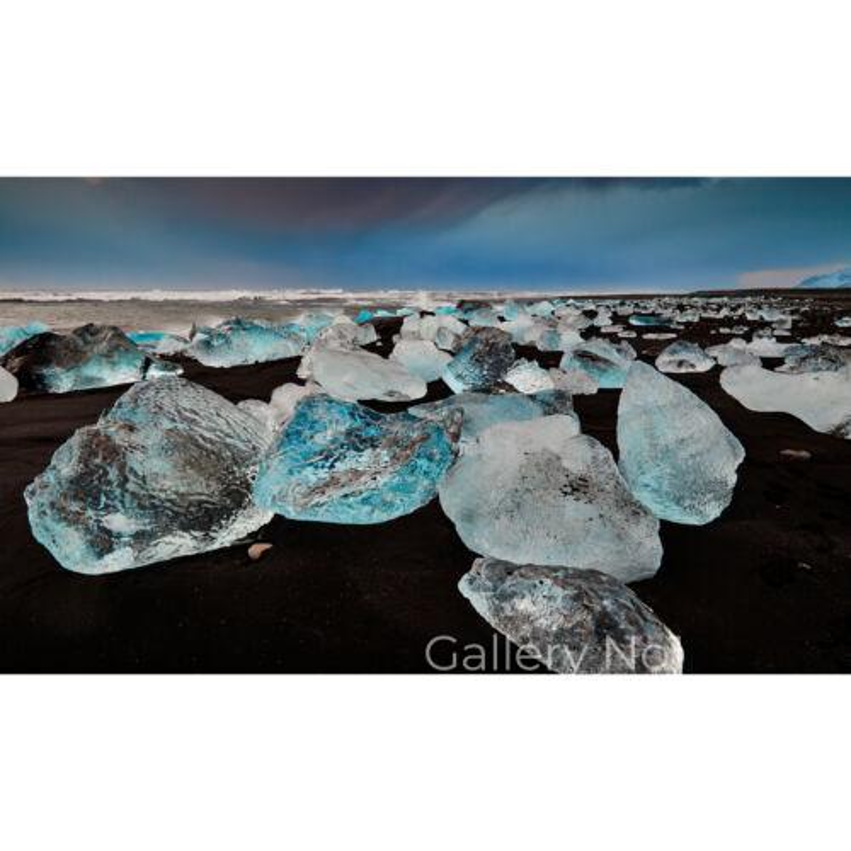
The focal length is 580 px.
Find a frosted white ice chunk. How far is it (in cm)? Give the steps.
Location: (550, 501)
Edge pixels: (455, 465), (661, 545)
Size in pixels = √((661 - 455)² + (545 - 465)²) = 221 px
Physical size ≈ 60.8 cm
Depth = focal length · physical size / size in pixels = 580 · 60.8 / 221 = 159.6 cm
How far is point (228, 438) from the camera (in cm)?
176.4
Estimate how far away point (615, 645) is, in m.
1.262
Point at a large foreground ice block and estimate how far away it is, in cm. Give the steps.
Location: (150, 480)
Edge pixels: (33, 533), (264, 431)
Size in pixels = √((264 - 33)² + (533 - 431)²) = 253 px
Physical size ≈ 69.0 cm
Depth = focal length · physical size / size in pixels = 580 · 69.0 / 253 = 158.2 cm
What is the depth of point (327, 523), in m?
1.710
